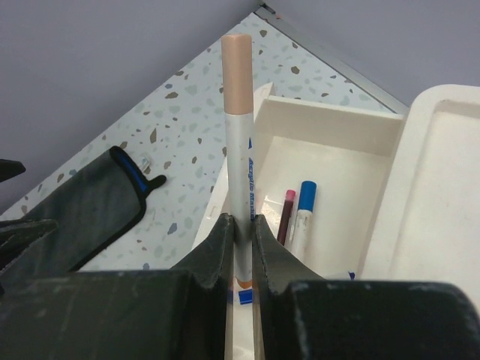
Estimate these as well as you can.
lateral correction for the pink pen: 46 millimetres to the right
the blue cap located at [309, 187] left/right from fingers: 63 millimetres to the right
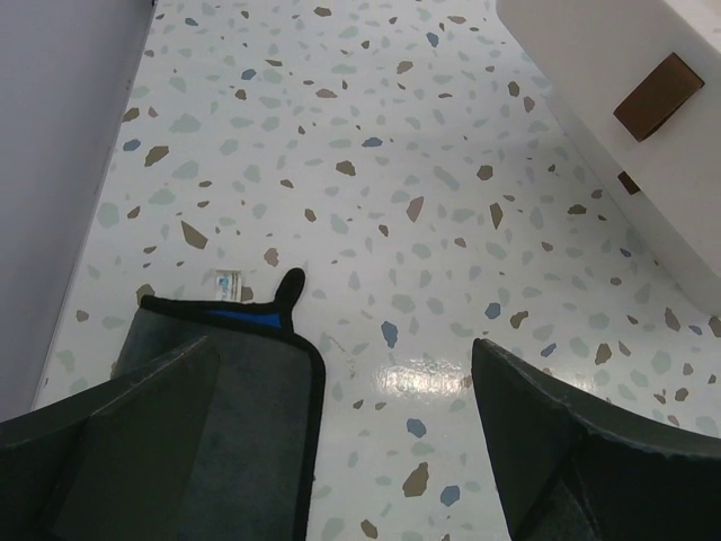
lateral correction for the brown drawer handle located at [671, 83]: 146 millimetres to the right
